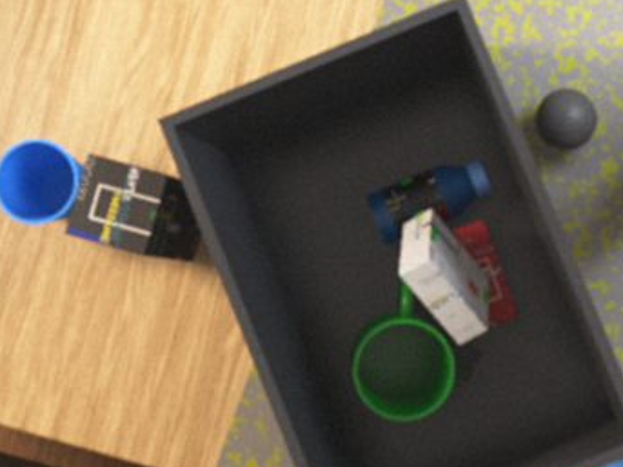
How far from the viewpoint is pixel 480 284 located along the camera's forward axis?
1.223 m

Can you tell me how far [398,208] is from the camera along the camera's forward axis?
1.281 meters

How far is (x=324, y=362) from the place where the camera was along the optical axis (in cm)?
133.3

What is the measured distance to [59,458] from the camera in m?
2.275

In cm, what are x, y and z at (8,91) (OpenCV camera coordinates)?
(-28.4, -13.4, 139.1)

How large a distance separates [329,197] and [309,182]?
0.023 meters

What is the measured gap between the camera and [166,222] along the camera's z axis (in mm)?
1218

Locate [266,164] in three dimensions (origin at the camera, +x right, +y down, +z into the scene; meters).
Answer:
(-0.042, -0.064, 1.350)

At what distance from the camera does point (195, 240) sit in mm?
1341

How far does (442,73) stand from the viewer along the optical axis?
133.1cm

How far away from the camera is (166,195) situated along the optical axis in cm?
119.3
